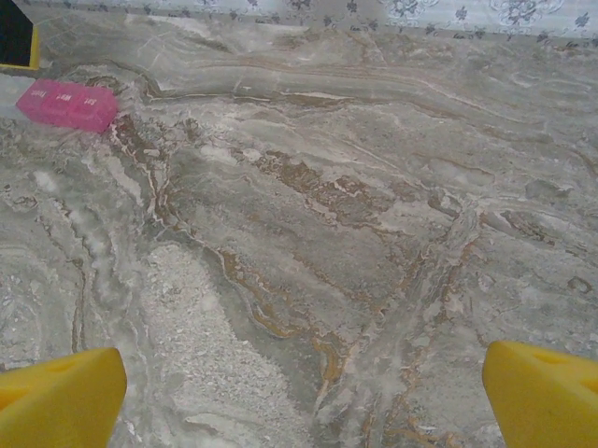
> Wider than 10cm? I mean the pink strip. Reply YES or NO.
NO
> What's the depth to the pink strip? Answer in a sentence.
The distance from the camera to the pink strip comes out to 33.9cm.
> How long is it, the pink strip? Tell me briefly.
End to end, the pink strip spans about 9.1cm.
